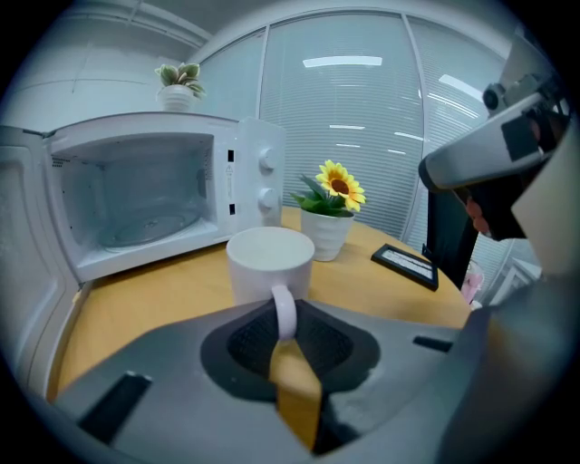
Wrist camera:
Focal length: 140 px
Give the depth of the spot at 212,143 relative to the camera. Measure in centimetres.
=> 19.6cm
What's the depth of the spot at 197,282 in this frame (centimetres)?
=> 18.1cm
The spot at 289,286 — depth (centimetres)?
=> 11.0cm
